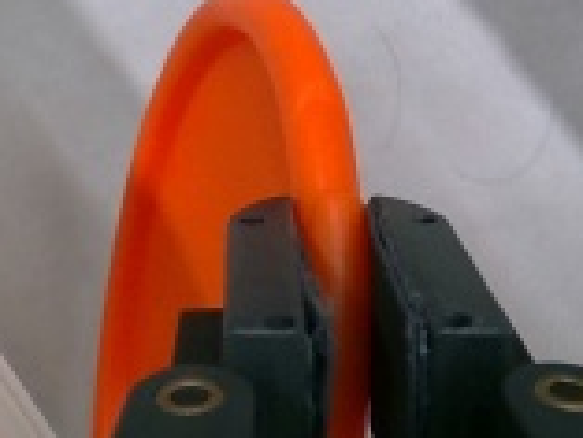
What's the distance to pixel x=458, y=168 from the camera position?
Close to 30 cm.
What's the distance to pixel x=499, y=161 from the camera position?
Close to 30 cm.
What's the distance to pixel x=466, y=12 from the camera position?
Close to 30 cm.
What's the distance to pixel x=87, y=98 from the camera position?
Close to 27 cm.
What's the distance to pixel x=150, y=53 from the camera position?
Close to 28 cm.
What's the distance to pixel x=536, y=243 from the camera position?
Close to 30 cm.
